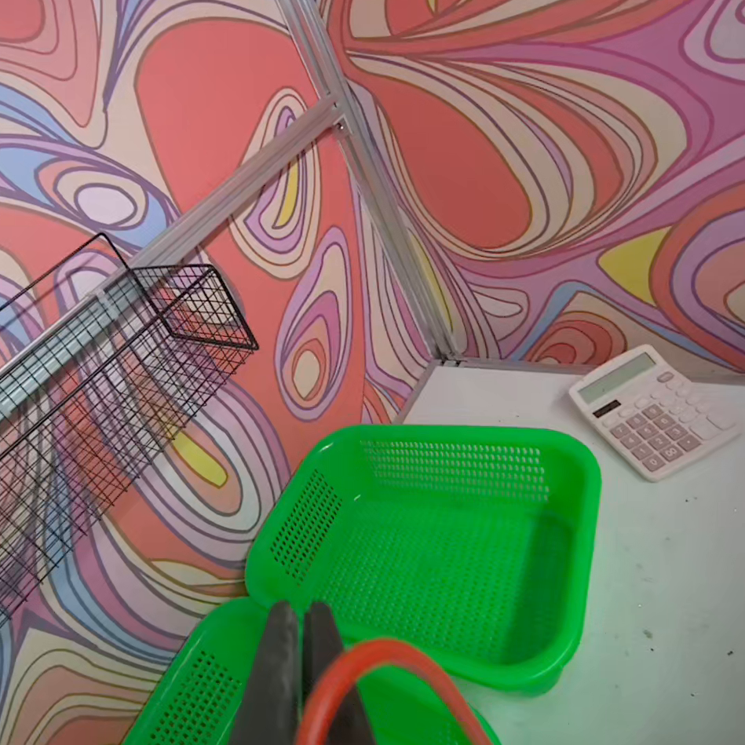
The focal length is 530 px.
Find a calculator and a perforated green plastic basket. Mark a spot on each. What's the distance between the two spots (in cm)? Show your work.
Calculator: at (649, 411), depth ~ 63.4 cm
Perforated green plastic basket: at (425, 526), depth ~ 68.6 cm
Offset in the image plane ~ 29.6 cm
Depth offset = 68.6 - 63.4 = 5.2 cm
Total distance = sqrt(offset in the image plane**2 + depth offset**2) = sqrt(29.6**2 + 5.2**2) = 30.1 cm
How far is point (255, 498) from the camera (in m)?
0.719
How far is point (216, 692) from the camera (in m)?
0.615
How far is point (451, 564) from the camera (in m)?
0.628
